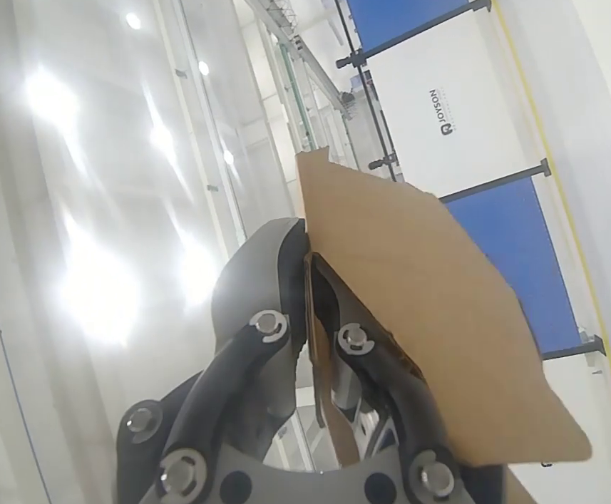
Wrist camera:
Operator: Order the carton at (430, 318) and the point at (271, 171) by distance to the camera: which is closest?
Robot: The carton at (430, 318) is closer.
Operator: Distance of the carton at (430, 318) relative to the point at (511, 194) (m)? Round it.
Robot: About 3.3m apart.
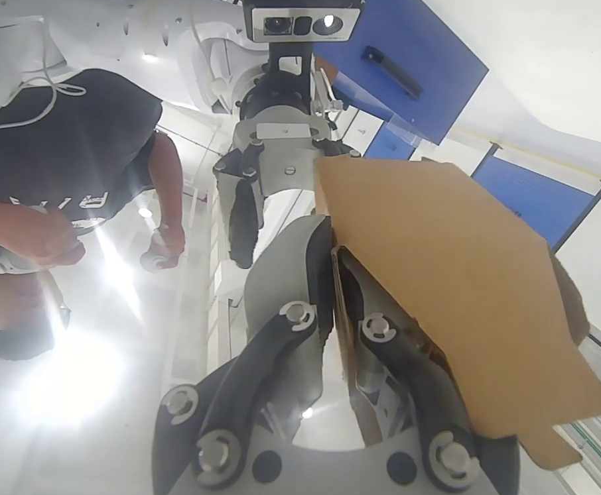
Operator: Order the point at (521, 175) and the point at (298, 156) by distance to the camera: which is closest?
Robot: The point at (298, 156) is closer.
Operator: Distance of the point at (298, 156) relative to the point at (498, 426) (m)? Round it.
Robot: About 0.2m apart.
